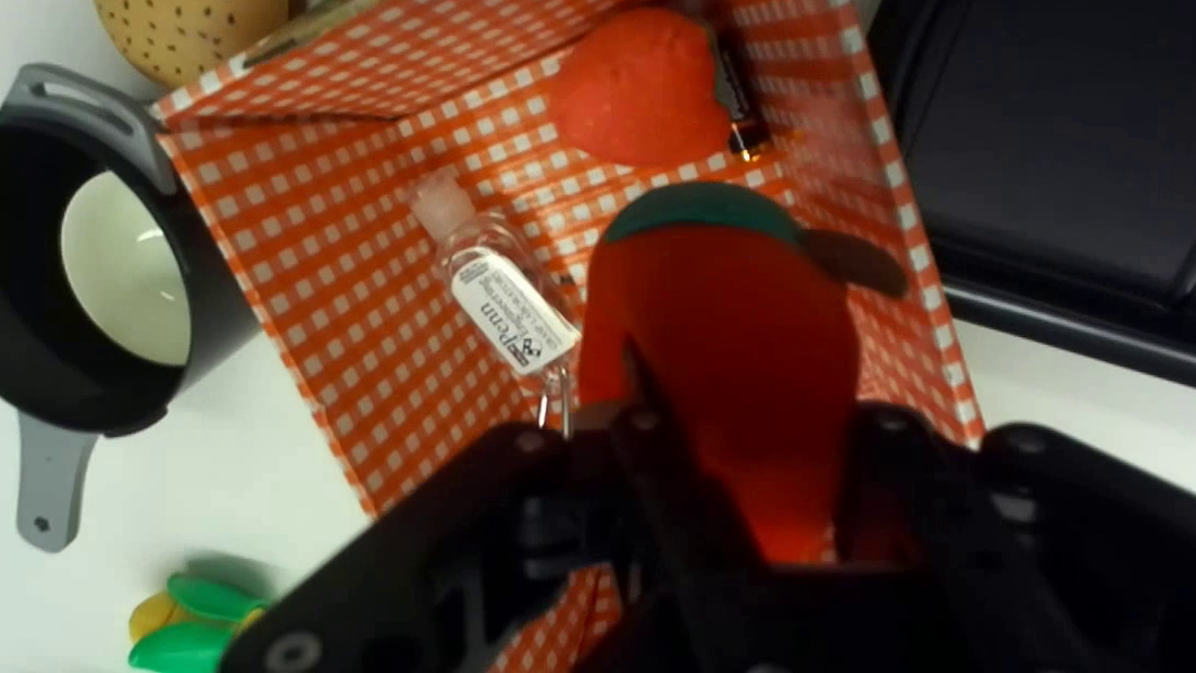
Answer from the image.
Before the grasp: does the red-orange soft toy at pixel (x=636, y=85) fit within a 3 centimetres grip aperture? Reply YES or NO.
=> NO.
need distance the black pan at pixel (x=45, y=271) to the red-orange soft toy at pixel (x=636, y=85)
Round it. Write numbers in words.
=> Twenty-six centimetres.
Find the distance between the red-orange soft toy at pixel (x=636, y=85) and the camera. Round it. Write numbers in words.
=> Twenty-three centimetres.
